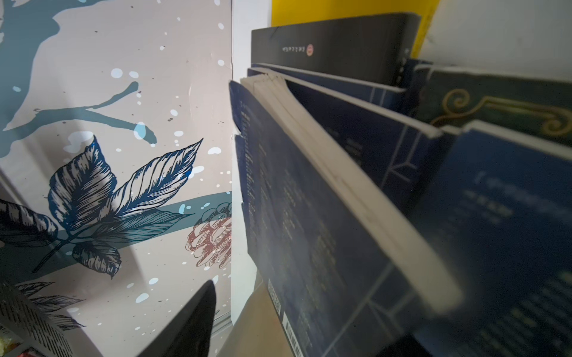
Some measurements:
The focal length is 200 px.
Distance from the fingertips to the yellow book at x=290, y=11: 7.7 inches.
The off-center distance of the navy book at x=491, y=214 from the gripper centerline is 2.4 inches to the right.
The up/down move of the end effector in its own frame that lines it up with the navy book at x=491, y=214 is 2.0 inches up.
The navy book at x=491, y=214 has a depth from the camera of 2.4 inches.
